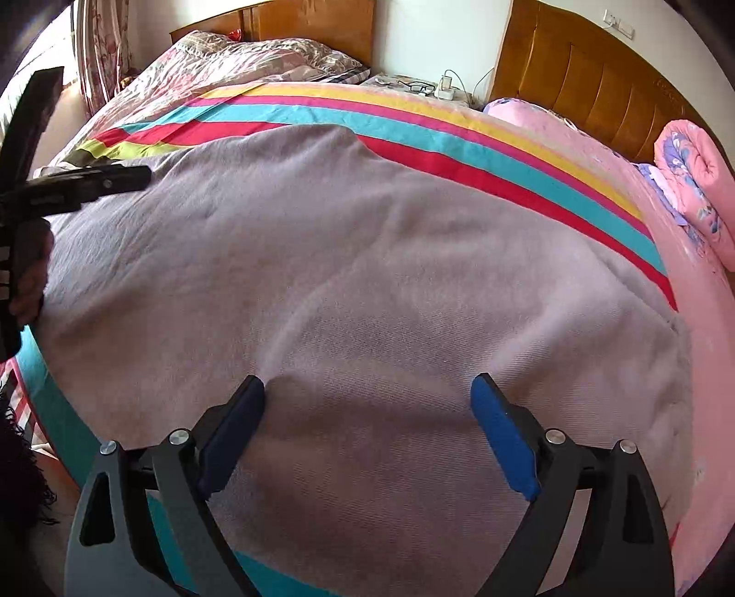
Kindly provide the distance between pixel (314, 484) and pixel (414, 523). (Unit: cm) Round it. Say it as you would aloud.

Four centimetres

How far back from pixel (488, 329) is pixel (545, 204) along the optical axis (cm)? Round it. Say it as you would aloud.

Eight centimetres

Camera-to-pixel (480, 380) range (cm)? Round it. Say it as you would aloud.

Eleven centimetres

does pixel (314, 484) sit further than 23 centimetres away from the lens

No

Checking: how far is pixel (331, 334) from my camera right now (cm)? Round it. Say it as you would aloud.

Fourteen centimetres

